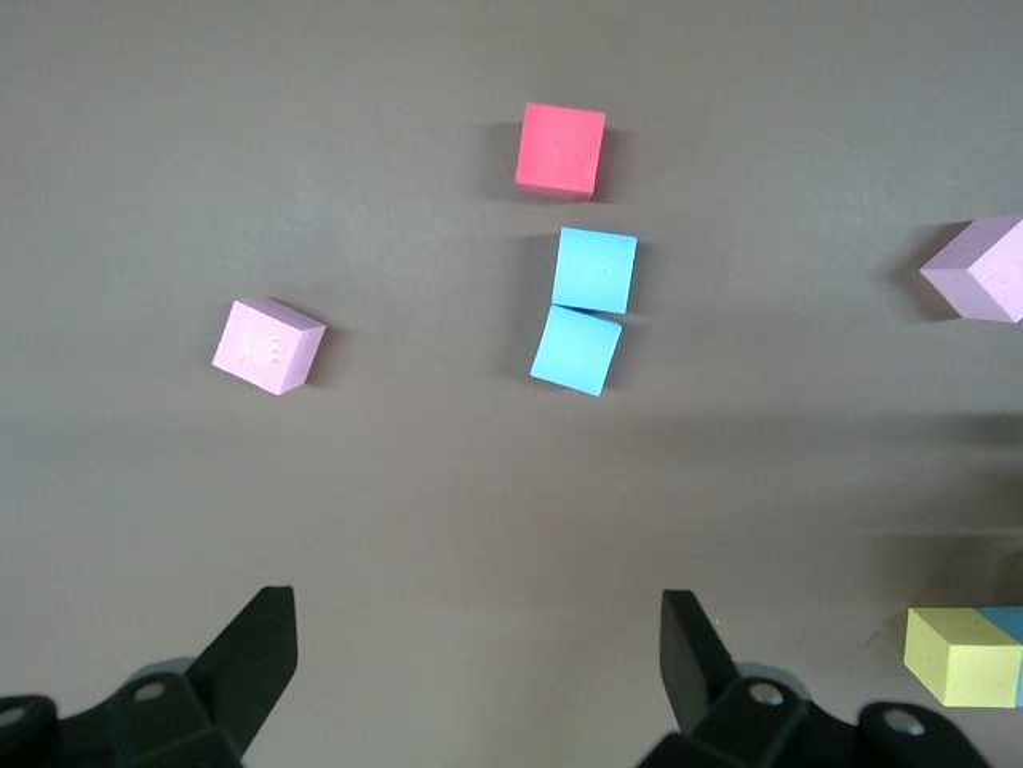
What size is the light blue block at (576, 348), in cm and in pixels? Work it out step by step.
True size: about 6.1 cm
Opposite edges: (564, 386), (587, 314)
Size in the image = sqrt((587 - 564)^2 + (386 - 314)^2) = 76 px
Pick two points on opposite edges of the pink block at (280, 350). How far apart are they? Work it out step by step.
True size: about 7.8 cm
Opposite edges: (225, 325), (311, 364)
Size in the image = sqrt((311 - 225)^2 + (364 - 325)^2) = 94 px
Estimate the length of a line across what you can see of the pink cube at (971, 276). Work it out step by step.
True size: about 7.9 cm
Opposite edges: (971, 223), (971, 317)
Size in the image = 317 - 223 = 94 px
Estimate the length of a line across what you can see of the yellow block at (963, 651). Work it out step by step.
True size: about 8.6 cm
Opposite edges: (963, 608), (963, 706)
Size in the image = 706 - 608 = 98 px
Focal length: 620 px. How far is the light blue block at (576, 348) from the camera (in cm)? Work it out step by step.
Distance = focal length * true size / size in the image = 620 * 6.1 / 76 = 49.8 cm
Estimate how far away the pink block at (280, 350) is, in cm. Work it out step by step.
Distance = focal length * true size / size in the image = 620 * 7.8 / 94 = 51.4 cm
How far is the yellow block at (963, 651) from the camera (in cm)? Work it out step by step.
Distance = focal length * true size / size in the image = 620 * 8.6 / 98 = 54.4 cm
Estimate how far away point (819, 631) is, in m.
0.60
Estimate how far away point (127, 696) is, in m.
0.10
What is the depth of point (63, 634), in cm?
64.5
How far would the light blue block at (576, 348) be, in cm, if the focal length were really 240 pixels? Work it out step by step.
Distance = focal length * true size / size in the image = 240 * 6.1 / 76 = 19.3 cm
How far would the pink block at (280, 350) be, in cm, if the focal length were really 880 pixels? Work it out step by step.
Distance = focal length * true size / size in the image = 880 * 7.8 / 94 = 73.0 cm
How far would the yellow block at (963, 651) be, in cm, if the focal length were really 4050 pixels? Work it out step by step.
Distance = focal length * true size / size in the image = 4050 * 8.6 / 98 = 355.4 cm
